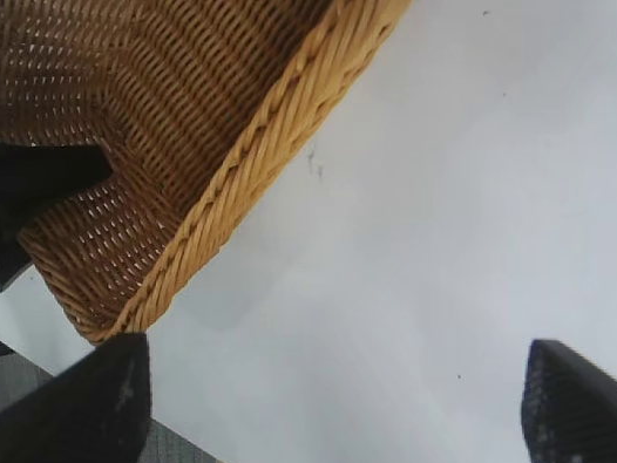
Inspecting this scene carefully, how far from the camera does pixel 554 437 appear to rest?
10.7 cm

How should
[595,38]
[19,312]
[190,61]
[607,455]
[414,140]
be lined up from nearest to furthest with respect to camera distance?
[607,455]
[595,38]
[414,140]
[190,61]
[19,312]

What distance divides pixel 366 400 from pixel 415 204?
116mm

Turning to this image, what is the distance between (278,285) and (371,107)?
0.12 m

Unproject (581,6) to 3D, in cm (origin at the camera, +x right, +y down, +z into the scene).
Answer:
(10.4, -8.6, 22.5)

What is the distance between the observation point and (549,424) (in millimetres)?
108

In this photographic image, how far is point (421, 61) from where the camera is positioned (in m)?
0.27

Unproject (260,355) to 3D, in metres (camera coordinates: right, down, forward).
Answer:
(-0.029, 0.076, 0.371)

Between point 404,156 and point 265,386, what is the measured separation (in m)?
0.18

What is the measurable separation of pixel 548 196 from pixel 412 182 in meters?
0.06

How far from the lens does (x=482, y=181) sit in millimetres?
263

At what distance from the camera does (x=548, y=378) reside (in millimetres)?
109

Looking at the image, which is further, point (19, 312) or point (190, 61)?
point (19, 312)

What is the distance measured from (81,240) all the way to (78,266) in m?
0.02

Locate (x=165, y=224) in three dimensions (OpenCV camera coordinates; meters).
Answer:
(-0.086, -0.004, 0.367)

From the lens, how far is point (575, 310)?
0.25m

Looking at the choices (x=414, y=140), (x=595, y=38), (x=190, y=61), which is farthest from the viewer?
(x=190, y=61)

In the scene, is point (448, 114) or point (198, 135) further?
point (198, 135)

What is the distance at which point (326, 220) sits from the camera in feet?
1.04

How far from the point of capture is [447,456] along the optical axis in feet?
1.01

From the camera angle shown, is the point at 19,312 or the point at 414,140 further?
the point at 19,312

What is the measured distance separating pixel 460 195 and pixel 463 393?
9.9cm

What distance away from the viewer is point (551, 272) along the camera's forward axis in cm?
25.5
